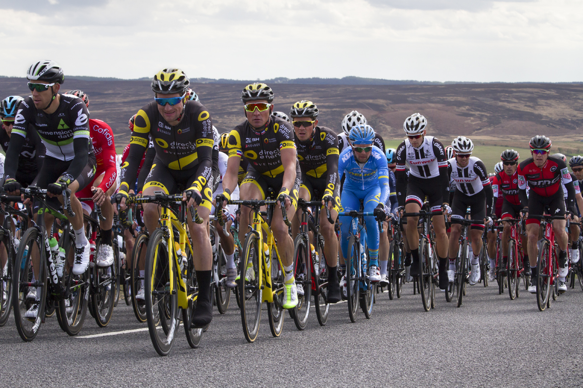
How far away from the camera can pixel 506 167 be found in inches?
1018

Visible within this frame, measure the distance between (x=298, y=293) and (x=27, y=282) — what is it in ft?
11.4

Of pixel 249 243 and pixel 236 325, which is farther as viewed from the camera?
pixel 236 325

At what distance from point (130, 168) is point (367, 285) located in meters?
5.19

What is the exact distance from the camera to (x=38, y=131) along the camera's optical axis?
44.4 feet

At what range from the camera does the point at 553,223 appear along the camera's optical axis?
21266 mm

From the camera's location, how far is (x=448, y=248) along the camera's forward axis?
20.6 metres

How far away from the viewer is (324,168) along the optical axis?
16969 mm

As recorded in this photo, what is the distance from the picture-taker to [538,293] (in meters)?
18.2

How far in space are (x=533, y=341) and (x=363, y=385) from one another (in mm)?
4347

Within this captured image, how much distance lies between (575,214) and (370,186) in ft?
15.2

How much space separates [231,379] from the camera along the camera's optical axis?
9477 millimetres

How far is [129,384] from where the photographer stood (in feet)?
29.6

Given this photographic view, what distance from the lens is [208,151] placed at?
1229 centimetres

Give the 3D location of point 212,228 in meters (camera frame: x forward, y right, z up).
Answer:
(16.27, -1.00, -0.43)

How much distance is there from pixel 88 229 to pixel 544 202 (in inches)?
390

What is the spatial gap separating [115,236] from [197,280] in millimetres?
4387

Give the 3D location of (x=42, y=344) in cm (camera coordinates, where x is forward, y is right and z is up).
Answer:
(1201, -232, -140)

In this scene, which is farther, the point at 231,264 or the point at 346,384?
the point at 231,264

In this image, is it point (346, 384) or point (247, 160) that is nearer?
point (346, 384)

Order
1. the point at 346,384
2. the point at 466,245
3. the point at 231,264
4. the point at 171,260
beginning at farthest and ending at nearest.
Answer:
the point at 466,245
the point at 231,264
the point at 171,260
the point at 346,384

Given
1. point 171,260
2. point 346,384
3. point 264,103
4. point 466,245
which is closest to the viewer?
point 346,384

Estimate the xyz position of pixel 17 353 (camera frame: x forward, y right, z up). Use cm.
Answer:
(1099, -233, -136)
